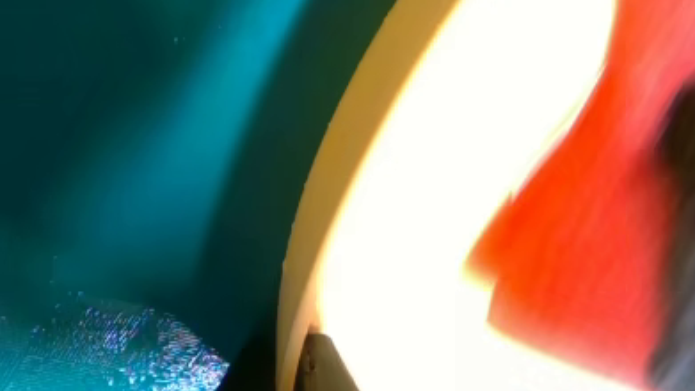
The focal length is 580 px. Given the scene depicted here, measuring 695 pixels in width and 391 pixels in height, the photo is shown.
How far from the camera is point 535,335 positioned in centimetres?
13.5

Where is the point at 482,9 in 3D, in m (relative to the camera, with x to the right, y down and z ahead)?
(0.019, -0.026, 0.082)

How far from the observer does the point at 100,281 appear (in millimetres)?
76

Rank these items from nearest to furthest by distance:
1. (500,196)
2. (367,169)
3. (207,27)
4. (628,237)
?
(207,27) → (367,169) → (500,196) → (628,237)

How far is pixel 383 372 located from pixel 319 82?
6.5 centimetres

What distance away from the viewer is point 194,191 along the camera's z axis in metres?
0.074

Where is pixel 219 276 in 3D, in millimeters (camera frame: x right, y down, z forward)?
(-19, 12, 86)

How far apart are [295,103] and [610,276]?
9.1cm

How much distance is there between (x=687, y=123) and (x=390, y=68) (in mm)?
68

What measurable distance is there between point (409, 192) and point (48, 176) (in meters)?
0.055

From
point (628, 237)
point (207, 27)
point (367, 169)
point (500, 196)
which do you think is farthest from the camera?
point (628, 237)

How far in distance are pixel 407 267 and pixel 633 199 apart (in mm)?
51

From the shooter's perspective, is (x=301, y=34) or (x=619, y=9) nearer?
(x=301, y=34)

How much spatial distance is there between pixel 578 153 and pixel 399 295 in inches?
1.66

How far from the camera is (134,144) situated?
6.7cm

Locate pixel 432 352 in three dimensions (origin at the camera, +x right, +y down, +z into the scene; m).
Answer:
(0.017, 0.032, 0.123)

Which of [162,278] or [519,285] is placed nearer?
[162,278]

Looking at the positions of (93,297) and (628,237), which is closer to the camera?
(93,297)

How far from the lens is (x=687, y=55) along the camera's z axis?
106 millimetres

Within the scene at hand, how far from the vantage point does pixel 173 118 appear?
2.64 inches

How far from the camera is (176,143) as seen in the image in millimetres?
69

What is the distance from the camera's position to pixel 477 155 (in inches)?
3.91

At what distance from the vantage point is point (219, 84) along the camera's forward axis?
68 mm
